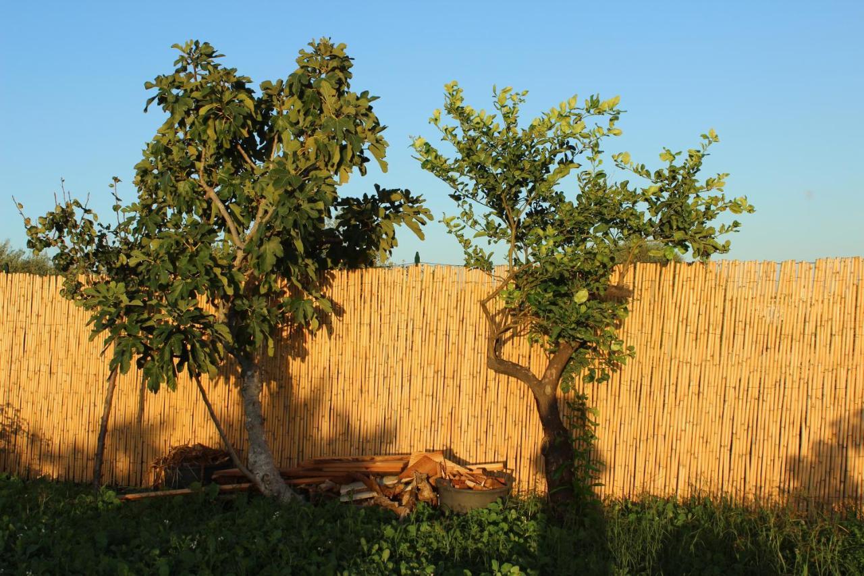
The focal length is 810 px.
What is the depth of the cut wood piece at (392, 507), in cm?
619.1
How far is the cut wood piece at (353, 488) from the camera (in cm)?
646.9
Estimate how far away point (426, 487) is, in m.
6.289
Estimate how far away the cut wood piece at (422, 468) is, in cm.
649.6
